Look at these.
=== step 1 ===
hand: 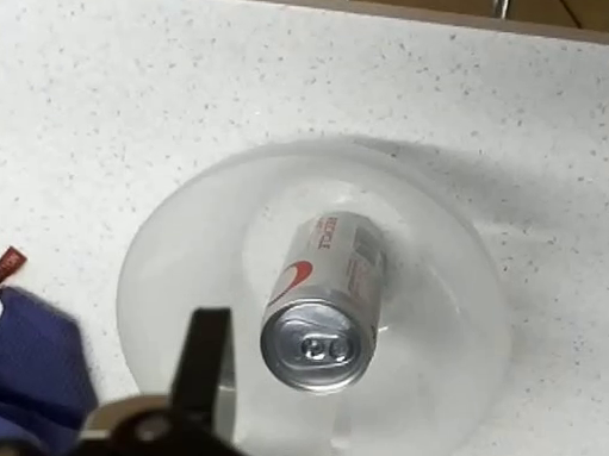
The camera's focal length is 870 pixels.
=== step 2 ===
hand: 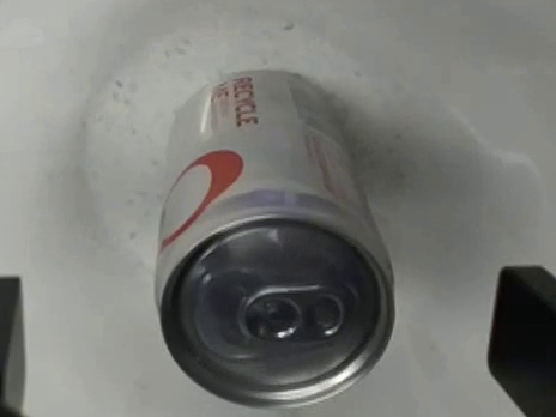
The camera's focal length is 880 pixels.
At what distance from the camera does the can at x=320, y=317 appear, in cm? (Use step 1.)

I'd say 41.5 cm.

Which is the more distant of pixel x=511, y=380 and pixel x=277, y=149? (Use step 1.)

Pixel x=511, y=380 sits farther back.

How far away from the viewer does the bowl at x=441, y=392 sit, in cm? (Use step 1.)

The depth is 47.8 cm.

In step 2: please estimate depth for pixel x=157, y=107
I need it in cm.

About 29.3 cm.

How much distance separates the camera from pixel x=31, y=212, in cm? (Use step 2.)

The camera is 27.4 cm from pixel x=31, y=212.

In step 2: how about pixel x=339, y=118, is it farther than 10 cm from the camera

yes

